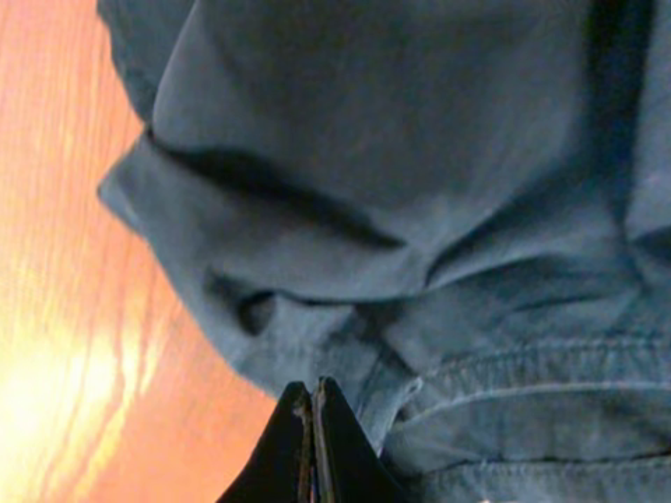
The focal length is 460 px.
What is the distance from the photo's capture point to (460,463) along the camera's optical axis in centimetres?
20.6

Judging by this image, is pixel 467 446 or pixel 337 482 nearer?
pixel 337 482

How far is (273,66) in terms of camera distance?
0.643 ft

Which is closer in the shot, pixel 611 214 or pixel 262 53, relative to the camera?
pixel 611 214

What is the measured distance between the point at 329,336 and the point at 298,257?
4.1 cm

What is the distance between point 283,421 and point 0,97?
335 millimetres

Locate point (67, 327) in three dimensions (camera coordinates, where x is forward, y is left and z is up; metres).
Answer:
(0.317, 0.195, -0.055)

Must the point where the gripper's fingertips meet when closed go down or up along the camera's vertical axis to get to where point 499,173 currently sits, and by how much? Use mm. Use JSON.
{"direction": "up", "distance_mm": 64}

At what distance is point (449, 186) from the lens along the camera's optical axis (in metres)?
0.181

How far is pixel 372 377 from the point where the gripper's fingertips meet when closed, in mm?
121

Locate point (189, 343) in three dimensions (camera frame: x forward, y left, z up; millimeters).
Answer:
(265, 87, -54)

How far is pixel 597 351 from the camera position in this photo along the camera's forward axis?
0.178m

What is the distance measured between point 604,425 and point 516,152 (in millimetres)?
111

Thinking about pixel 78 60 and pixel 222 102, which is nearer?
pixel 222 102

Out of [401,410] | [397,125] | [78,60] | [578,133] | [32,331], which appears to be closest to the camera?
[578,133]

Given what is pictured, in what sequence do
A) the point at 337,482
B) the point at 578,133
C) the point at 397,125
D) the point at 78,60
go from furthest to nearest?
the point at 78,60
the point at 397,125
the point at 578,133
the point at 337,482

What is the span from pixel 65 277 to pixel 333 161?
0.729ft

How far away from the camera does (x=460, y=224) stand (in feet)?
0.600

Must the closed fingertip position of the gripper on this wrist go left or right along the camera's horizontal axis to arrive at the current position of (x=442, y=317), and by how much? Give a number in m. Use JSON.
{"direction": "right", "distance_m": 0.052}

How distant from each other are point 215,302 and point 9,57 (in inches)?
8.64

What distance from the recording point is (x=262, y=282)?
0.216m

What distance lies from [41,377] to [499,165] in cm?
37.2

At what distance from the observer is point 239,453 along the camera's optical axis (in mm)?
269

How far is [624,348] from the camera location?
174mm

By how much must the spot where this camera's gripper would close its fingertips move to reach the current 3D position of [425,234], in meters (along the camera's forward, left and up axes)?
(0.094, -0.043, 0.042)

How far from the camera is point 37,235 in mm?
308

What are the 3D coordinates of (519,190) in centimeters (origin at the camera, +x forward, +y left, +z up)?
(17.3, -6.8, 2.3)
